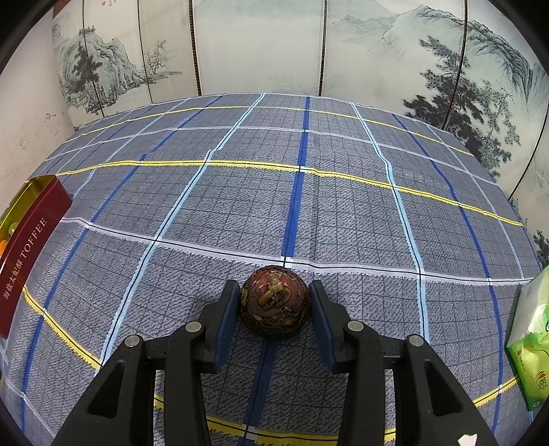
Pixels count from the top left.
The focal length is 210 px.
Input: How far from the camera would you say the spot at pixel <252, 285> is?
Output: 107 millimetres.
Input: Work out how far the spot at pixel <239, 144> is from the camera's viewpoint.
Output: 248 millimetres.
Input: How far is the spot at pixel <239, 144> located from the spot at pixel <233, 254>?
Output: 165 millimetres.
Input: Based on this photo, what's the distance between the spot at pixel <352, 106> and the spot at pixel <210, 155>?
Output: 350 millimetres.
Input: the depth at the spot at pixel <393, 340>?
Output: 69 millimetres.
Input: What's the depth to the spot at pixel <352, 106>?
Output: 384 millimetres.
